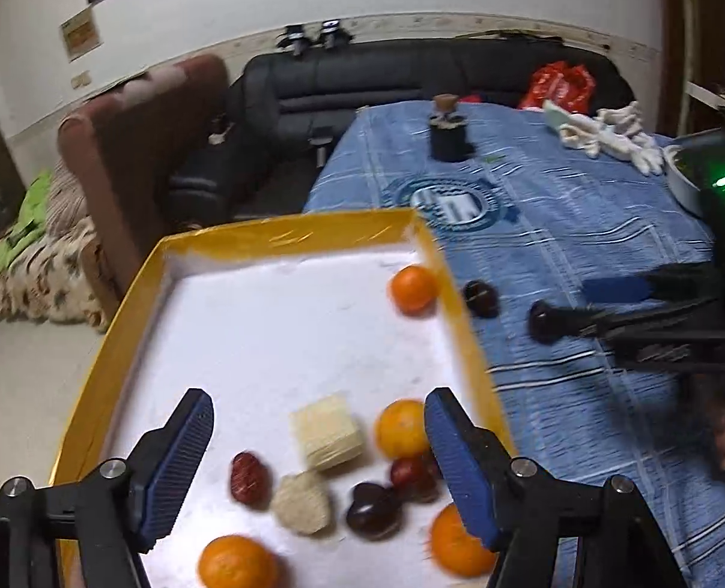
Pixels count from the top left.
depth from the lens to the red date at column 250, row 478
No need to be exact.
approximately 16 cm
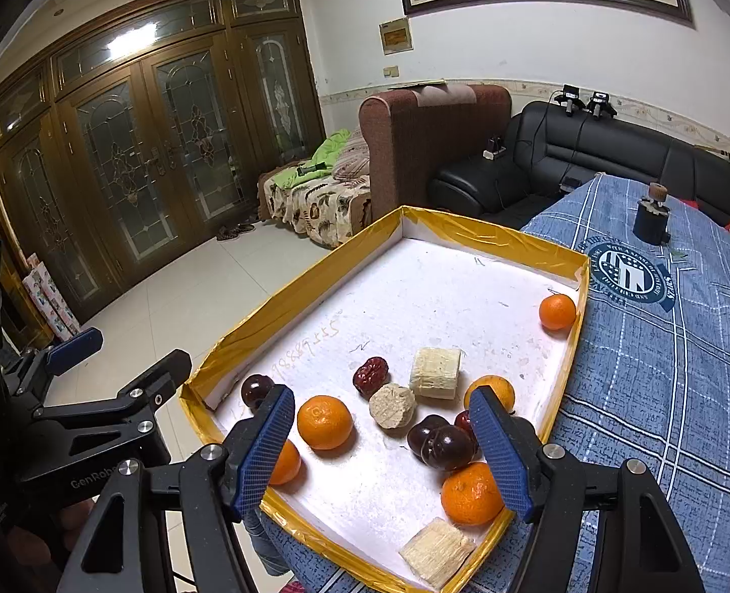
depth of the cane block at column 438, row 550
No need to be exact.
approximately 11 cm
